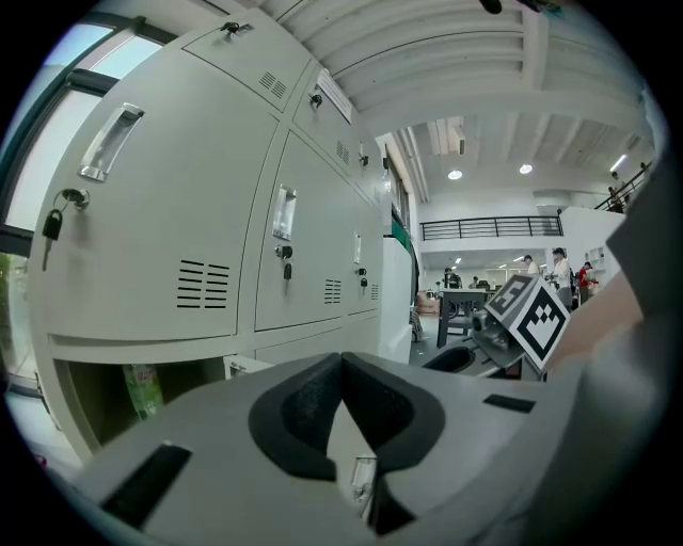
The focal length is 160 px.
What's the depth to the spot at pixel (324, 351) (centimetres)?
The spot at pixel (324, 351) sits about 37.9 cm away.
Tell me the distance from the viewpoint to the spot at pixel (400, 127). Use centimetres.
123.4 cm, roughly.
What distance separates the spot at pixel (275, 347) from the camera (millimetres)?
Around 263 mm.
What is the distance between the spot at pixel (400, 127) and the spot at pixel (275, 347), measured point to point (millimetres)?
About 1980 mm apart.
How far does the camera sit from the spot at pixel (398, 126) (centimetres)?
Looks like 122.9 cm.
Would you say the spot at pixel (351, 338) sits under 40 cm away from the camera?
no
